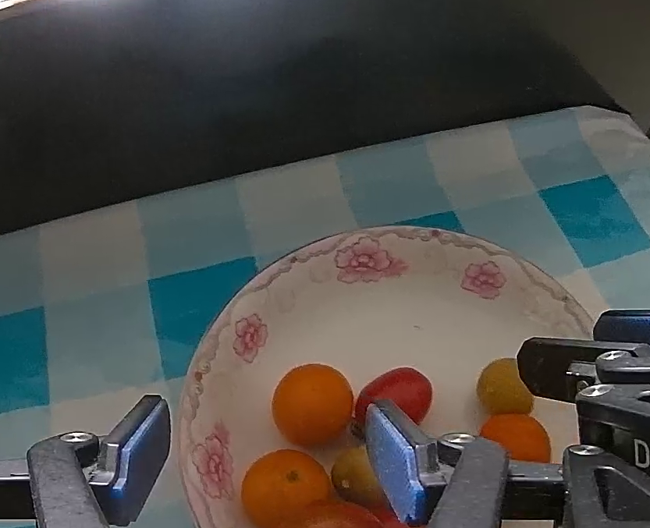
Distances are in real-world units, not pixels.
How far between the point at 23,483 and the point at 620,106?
1.380ft

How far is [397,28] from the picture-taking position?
26.6 centimetres

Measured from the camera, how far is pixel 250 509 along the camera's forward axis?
0.197 metres

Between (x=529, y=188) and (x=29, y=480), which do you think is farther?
(x=529, y=188)

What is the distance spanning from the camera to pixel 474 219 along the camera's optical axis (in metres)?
0.314

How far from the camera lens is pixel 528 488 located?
94 millimetres

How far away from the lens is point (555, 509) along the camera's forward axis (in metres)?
0.092

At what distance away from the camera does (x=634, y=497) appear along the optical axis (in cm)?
8.1

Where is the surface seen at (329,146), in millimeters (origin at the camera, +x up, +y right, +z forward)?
(66, 3, 323)

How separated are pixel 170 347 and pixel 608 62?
315mm

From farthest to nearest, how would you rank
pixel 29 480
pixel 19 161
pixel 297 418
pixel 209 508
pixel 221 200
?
pixel 221 200, pixel 19 161, pixel 297 418, pixel 209 508, pixel 29 480

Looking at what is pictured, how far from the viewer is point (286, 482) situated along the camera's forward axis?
199 millimetres

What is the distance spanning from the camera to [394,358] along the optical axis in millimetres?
257

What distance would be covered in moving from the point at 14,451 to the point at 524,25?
334 millimetres

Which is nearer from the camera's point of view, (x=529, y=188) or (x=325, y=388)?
(x=325, y=388)

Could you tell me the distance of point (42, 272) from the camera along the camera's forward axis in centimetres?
28.4

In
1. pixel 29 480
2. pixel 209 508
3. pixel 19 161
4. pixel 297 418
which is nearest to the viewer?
pixel 29 480

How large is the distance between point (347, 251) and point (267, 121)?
8.3 cm

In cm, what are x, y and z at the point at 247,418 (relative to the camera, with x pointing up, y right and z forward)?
(-6.3, -3.1, 23.2)

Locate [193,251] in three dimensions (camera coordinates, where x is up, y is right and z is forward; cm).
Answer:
(0.7, -6.7, 29.6)

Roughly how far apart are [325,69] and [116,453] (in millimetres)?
221

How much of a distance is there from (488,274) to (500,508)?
0.192 meters

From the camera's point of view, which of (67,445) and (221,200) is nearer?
(67,445)
